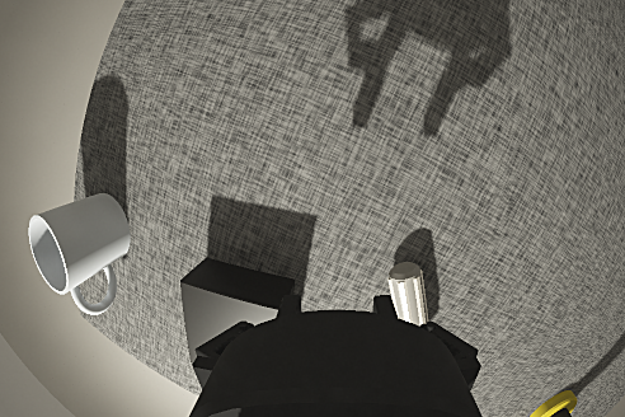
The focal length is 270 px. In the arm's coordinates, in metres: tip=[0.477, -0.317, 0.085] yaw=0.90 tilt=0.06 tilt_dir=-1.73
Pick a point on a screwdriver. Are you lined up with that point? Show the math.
Screwdriver: pixel (408, 293)
Going straight down, the gripper lands at: (342, 251)
Gap right in the image ≈ 0.049 m
Gap up in the image ≈ -0.021 m
Image right, in the arm's axes = (cos(yaw), sin(yaw)) = (cos(0.90), sin(0.90)) = (0.622, 0.783)
Image up, in the arm's axes = (-sin(yaw), cos(yaw)) = (-0.783, 0.622)
Move = gap right × image right + gap up × image up = 0.049 × (0.622, 0.783) + (-0.021) × (-0.783, 0.622) = (0.047, 0.025) m
Target = tip + move = (0.477, -0.317) + (0.047, 0.025) = (0.524, -0.292) m
Distance to move = √(0.047² + 0.025²) = 0.053 m
Lined up (within 0.02 m)? 0.053 ≥ 0.02, so no
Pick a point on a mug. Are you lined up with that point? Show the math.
Mug: pixel (80, 246)
Going straight down, the gripper lands at: (342, 251)
Gap right in the image ≈ -0.205 m
Gap up in the image ≈ 0.016 m
Image right, in the arm's axes = (cos(yaw), sin(yaw)) = (cos(0.90), sin(0.90)) = (0.622, 0.783)
Image up, in the arm's axes = (-sin(yaw), cos(yaw)) = (-0.783, 0.622)
Move = gap right × image right + gap up × image up = -0.205 × (0.622, 0.783) + 0.016 × (-0.783, 0.622) = (-0.140, -0.151) m
Target = tip + move = (0.477, -0.317) + (-0.140, -0.151) = (0.337, -0.468) m
Distance to move = √((-0.140)² + (-0.151)²) = 0.206 m
Lined up (within 0.02 m)? 0.206 ≥ 0.02, so no
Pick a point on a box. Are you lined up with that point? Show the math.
Box: pixel (228, 299)
Going straight down, the gripper lands at: (342, 251)
Gap right in the image ≈ -0.076 m
Gap up in the image ≈ -0.020 m
Image right, in the arm's axes = (cos(yaw), sin(yaw)) = (cos(0.90), sin(0.90)) = (0.622, 0.783)
Image up, in the arm's axes = (-sin(yaw), cos(yaw)) = (-0.783, 0.622)
Move = gap right × image right + gap up × image up = -0.076 × (0.622, 0.783) + (-0.020) × (-0.783, 0.622) = (-0.032, -0.072) m
Target = tip + move = (0.477, -0.317) + (-0.032, -0.072) = (0.445, -0.389) m
Distance to move = √((-0.032)² + (-0.072)²) = 0.079 m
Lined up (within 0.02 m)? 0.079 ≥ 0.02, so no
